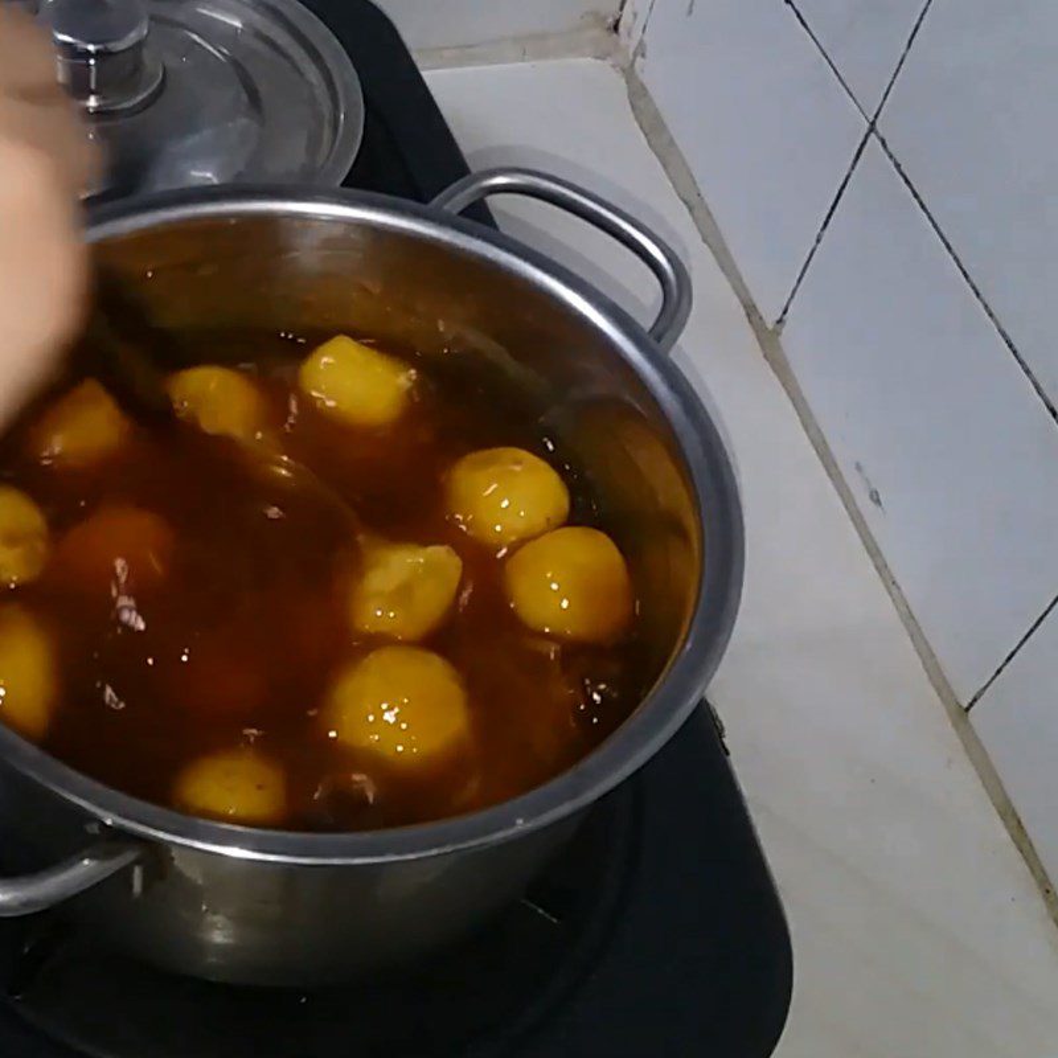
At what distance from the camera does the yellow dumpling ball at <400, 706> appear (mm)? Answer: 721 mm
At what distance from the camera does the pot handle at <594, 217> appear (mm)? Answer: 780 mm
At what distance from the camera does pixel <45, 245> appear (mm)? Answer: 690 mm
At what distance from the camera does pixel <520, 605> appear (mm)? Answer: 770 mm
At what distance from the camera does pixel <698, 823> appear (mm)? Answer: 793 mm
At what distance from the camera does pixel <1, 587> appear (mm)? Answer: 739 mm
